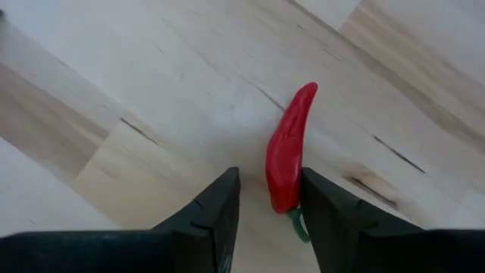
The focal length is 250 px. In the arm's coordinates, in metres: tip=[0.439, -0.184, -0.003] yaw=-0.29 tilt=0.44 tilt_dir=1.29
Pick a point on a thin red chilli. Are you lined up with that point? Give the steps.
Thin red chilli: pixel (288, 152)
Spot straight below the gripper: (269, 179)
Gap right in the picture ≈ 0.007 m
Gap up in the picture ≈ 0.012 m
Picture right, in the arm's axes = (cos(yaw), sin(yaw)) = (cos(-0.29), sin(-0.29)) = (0.958, -0.286)
Picture up, in the arm's axes = (-sin(yaw), cos(yaw)) = (0.286, 0.958)
Move = gap right × picture right + gap up × picture up = 0.007 × (0.958, -0.286) + 0.012 × (0.286, 0.958) = (0.010, 0.009) m
Goal = tip + move = (0.439, -0.184) + (0.010, 0.009) = (0.449, -0.175) m
Distance to move = √(0.010² + 0.009²) = 0.013 m
Lined up (within 0.02 m)? 0.013 < 0.02, so yes
